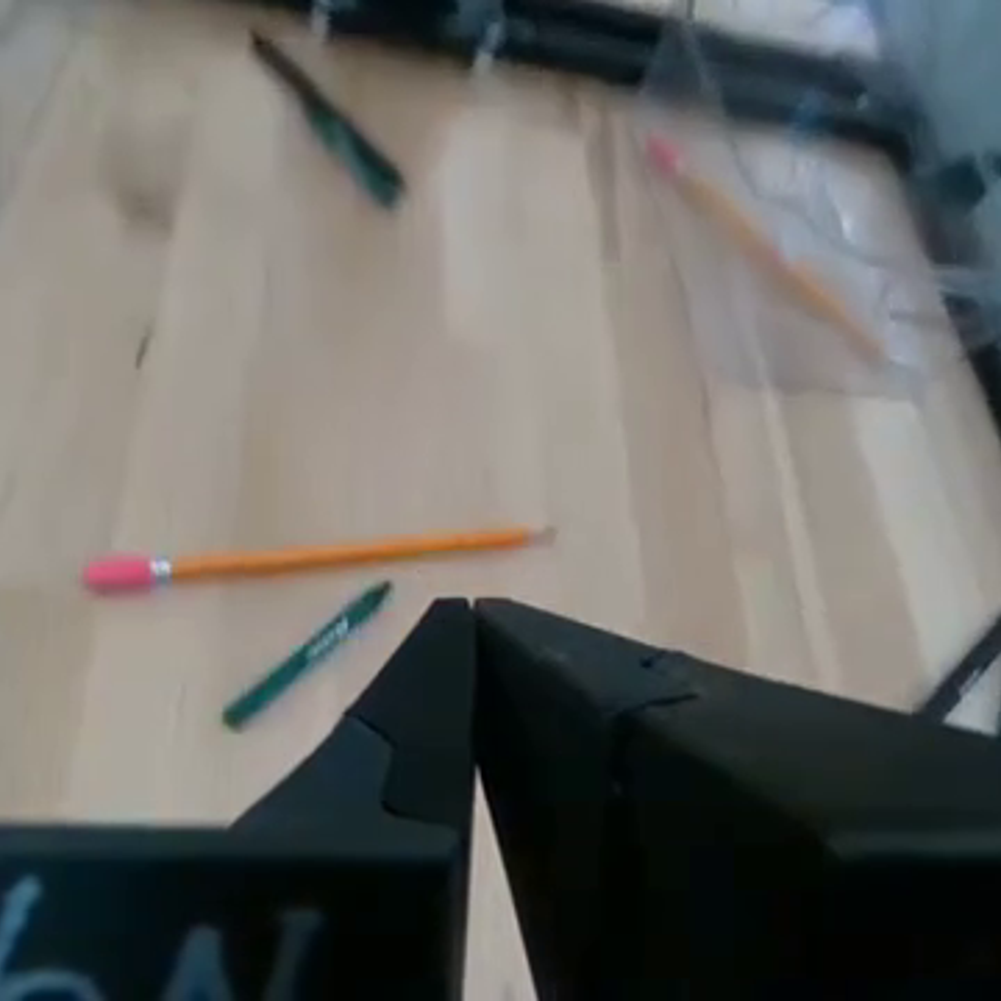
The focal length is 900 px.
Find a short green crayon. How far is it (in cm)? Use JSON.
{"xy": [310, 654], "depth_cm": 35.7}
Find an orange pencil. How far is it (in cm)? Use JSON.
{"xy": [310, 560], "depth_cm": 37.5}
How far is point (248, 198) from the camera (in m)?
0.479
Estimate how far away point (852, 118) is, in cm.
63.6
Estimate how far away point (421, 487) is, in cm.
41.2
